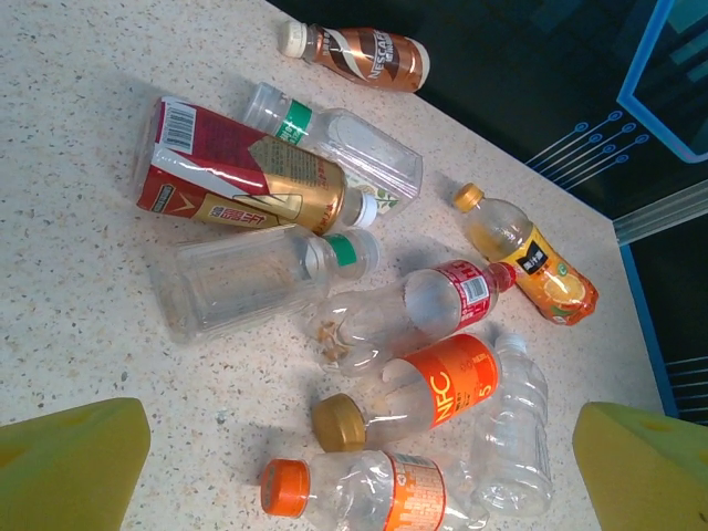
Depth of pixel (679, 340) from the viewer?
I'd estimate 69.3 centimetres.
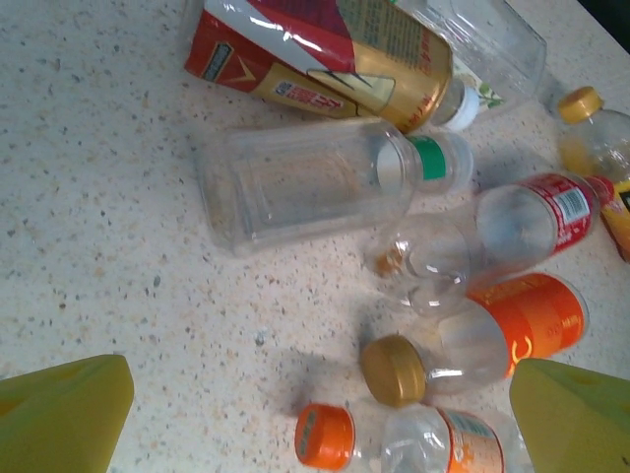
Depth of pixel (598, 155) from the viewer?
I'd estimate 33.9 centimetres.
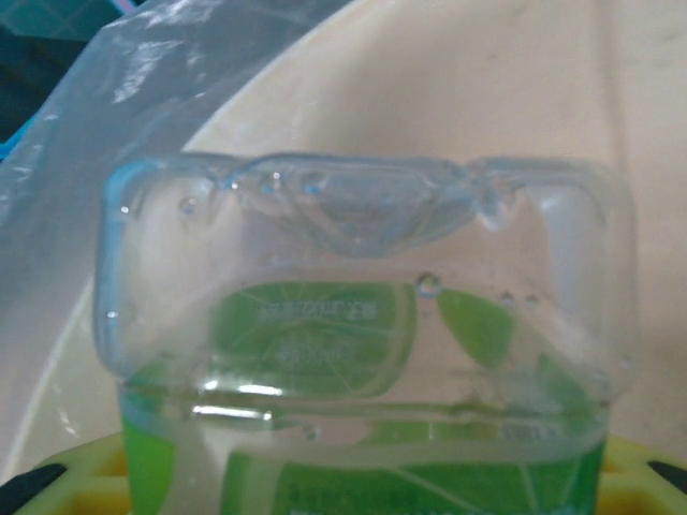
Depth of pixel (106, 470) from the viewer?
I'd estimate 6.2 centimetres.
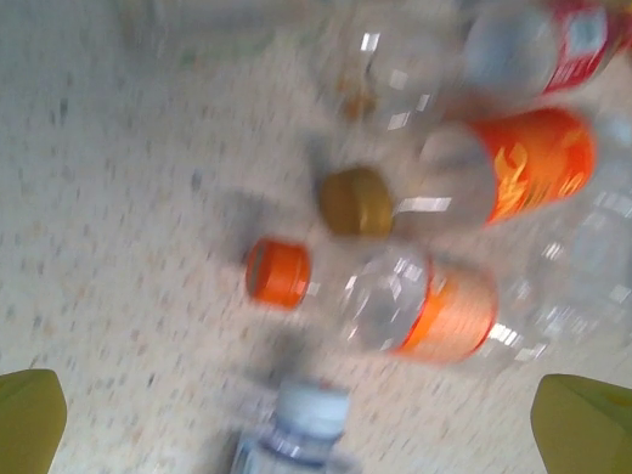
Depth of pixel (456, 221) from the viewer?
I'd estimate 24.6 centimetres.
